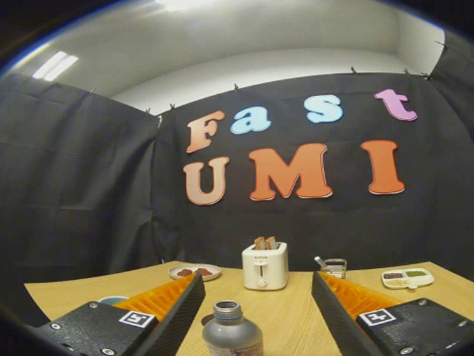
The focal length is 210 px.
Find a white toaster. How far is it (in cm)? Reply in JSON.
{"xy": [265, 265], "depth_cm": 61.0}
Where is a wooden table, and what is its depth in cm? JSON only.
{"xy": [295, 336], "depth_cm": 33.5}
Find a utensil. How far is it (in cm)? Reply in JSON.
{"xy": [327, 265], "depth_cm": 65.2}
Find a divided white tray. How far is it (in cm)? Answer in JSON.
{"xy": [408, 277], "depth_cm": 51.1}
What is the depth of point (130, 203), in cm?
106.3
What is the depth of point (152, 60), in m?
1.53
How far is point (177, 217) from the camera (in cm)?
117.7
